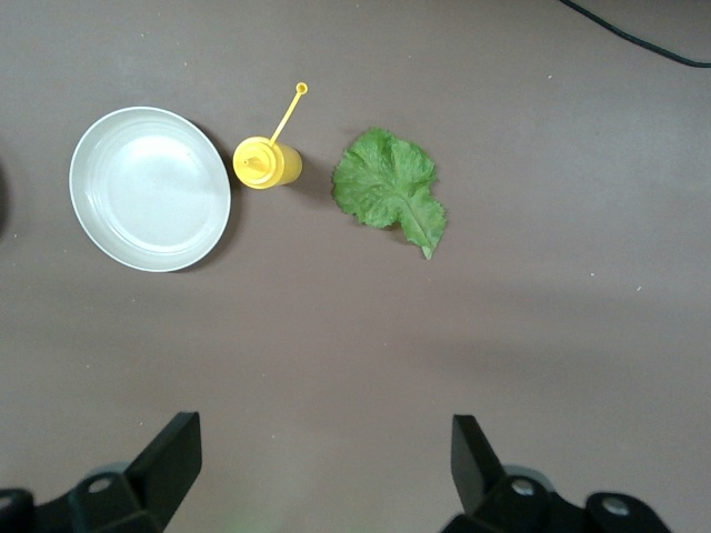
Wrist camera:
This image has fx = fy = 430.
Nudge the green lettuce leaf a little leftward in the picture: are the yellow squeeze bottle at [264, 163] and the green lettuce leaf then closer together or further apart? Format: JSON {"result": "closer together"}
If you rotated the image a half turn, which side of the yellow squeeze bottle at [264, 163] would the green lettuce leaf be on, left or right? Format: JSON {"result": "left"}
